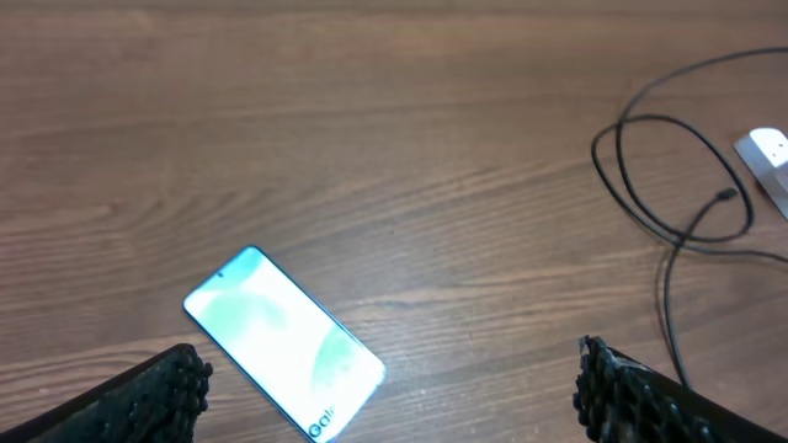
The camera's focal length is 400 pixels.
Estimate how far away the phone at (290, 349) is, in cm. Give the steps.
Actual size ≈ 15.7 cm
Edge pixels: (211, 277), (357, 411)
Size in the image = √((357 − 211)² + (411 − 277)²) = 198 px
Distance = focal length × actual size ÷ size in the image = 400 × 15.7 ÷ 198 = 31.7 cm
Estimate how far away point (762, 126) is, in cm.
55.8
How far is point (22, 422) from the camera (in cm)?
26.8
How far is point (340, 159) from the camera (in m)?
0.407
